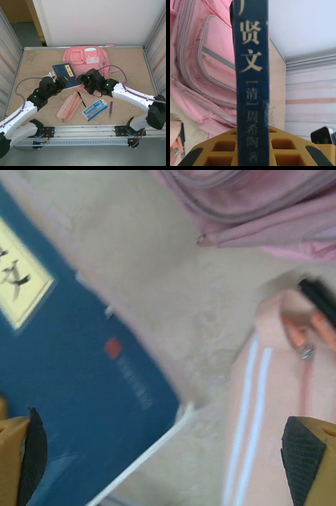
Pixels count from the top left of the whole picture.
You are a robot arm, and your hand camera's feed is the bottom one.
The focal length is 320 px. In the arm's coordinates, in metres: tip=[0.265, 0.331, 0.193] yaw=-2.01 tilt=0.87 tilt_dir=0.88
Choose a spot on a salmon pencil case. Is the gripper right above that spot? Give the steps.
Salmon pencil case: pixel (290, 392)
Spot straight below the gripper: (198, 413)
Offset right in the image ≈ -0.047 m, ignoring height (the point only appears right of the landing spot because of the viewpoint)
Offset up in the image ≈ -0.072 m, ignoring height (the point only appears above the landing spot because of the viewpoint)
Image right, in the arm's axes = (cos(yaw), sin(yaw)) = (cos(-2.01), sin(-2.01)) = (-0.425, -0.905)
Image up, in the arm's axes = (-sin(yaw), cos(yaw)) = (0.905, -0.425)
Move = offset right × image right + offset up × image up = -0.047 × (-0.425, -0.905) + (-0.072) × (0.905, -0.425) = (-0.045, 0.073) m
New position = tip + move = (0.265, 0.331) + (-0.045, 0.073) = (0.220, 0.404) m
Length of the move = √((-0.045)² + 0.073²) = 0.086 m
Lined up (within 0.02 m)? 0.086 ≥ 0.02, so no
